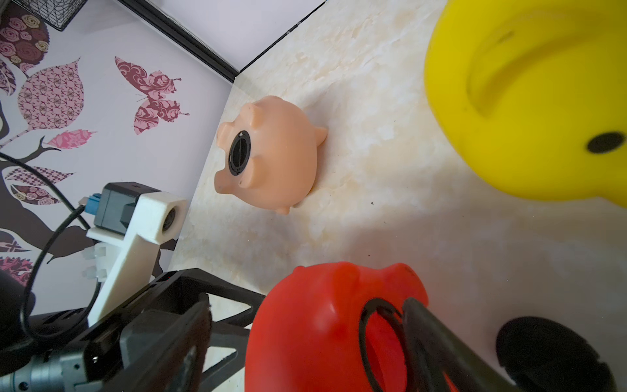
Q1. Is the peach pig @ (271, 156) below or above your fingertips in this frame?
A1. Above

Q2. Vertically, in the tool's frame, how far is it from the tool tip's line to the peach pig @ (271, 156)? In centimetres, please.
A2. Up 2.2 cm

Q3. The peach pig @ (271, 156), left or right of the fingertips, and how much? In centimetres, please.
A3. Left 3.3 cm

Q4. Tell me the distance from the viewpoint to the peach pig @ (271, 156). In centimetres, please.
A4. 20.5 cm

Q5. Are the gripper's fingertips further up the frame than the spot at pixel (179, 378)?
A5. Yes

